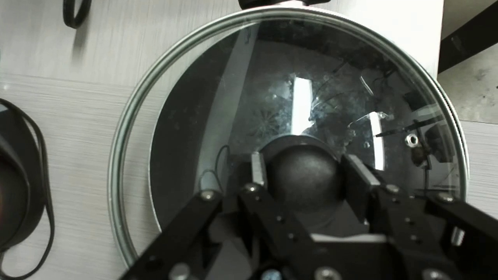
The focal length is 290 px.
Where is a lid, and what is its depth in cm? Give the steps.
Pixel: (281, 72)
Opposite edges: (118, 126), (444, 94)
Apparent span = √((444 − 118)² + (126 − 94)²) = 328 px
Real span ≈ 24.1 cm
Distance = focal length × real span ÷ apparent span = 290 × 24.1 ÷ 328 = 21.3 cm
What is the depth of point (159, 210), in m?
0.217
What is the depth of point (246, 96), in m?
0.215
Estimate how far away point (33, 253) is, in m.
0.360
